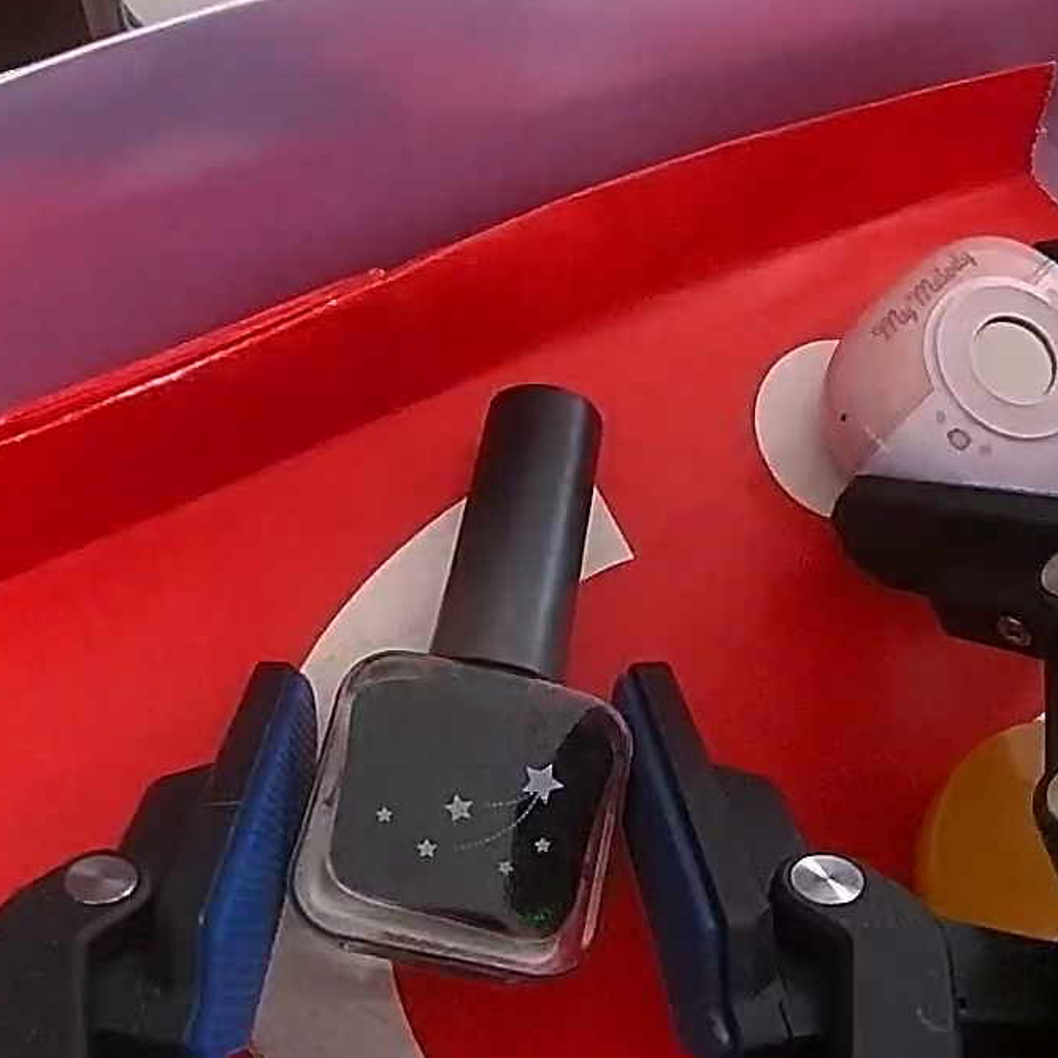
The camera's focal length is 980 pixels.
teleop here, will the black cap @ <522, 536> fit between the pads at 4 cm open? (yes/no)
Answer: Yes.
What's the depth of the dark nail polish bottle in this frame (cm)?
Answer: 10.0 cm.
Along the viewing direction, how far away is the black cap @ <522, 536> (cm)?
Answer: 11.9 cm.
